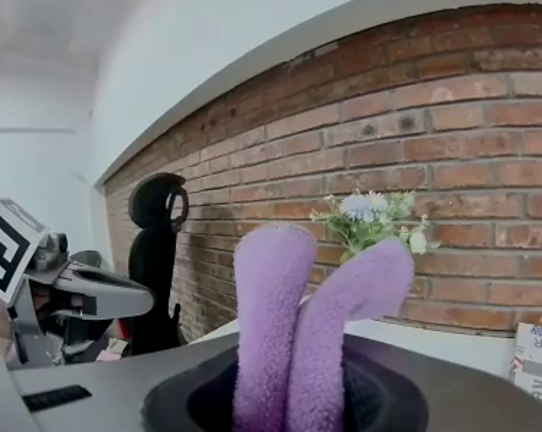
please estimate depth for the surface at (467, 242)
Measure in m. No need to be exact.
0.33 meters
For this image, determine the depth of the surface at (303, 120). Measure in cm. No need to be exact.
55 centimeters
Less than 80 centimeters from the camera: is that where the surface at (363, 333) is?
yes
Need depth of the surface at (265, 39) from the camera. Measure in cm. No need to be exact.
43 centimeters
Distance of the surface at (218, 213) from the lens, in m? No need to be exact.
0.82 meters
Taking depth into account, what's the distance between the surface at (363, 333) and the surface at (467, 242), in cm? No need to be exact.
29 centimeters
